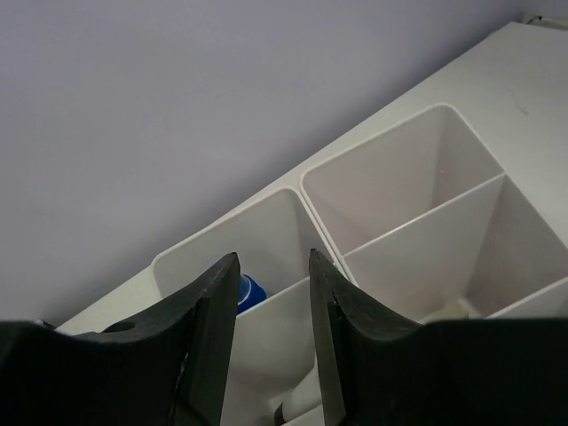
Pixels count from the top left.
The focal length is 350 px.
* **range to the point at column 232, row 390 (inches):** 8
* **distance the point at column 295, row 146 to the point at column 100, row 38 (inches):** 9
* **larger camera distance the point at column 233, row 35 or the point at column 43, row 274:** point at column 43, row 274
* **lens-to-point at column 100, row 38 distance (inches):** 11
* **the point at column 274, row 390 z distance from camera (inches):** 9
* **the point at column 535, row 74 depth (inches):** 14
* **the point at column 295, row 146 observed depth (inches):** 17
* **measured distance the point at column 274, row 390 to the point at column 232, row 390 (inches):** 2
